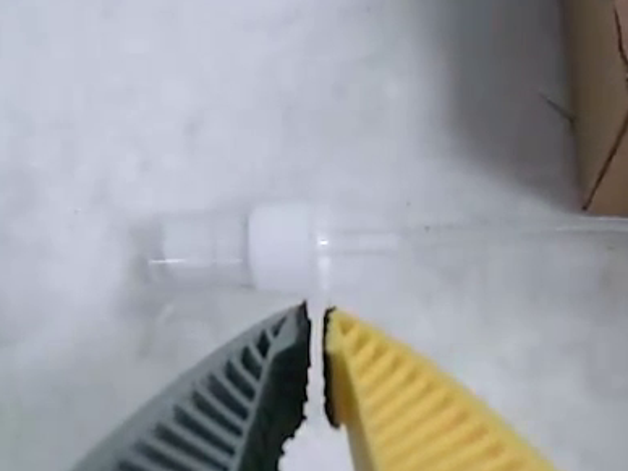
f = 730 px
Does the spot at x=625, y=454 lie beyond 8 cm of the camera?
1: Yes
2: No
1

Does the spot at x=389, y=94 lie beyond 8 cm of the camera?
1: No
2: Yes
2

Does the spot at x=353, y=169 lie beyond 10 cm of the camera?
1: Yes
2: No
1

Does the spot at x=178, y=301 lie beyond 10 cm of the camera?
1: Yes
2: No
1

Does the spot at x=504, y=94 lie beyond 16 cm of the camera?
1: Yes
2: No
1

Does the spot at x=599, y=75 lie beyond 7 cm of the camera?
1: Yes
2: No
1

